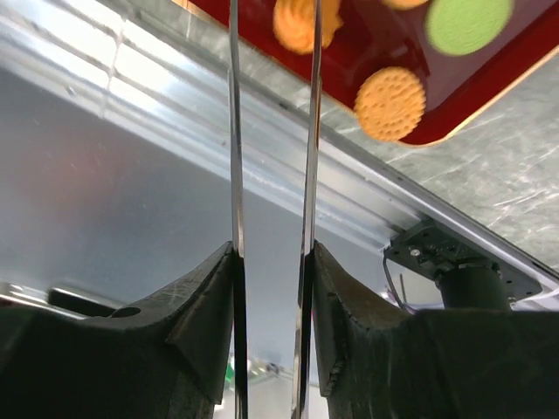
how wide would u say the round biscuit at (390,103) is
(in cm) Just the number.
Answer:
4.9
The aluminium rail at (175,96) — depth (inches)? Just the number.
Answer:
10.4
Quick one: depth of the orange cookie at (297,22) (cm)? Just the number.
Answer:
20.3
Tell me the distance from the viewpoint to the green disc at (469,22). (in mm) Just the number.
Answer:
199
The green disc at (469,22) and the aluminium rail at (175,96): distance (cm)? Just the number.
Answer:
20.5
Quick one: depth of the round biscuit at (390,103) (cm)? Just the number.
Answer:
23.0
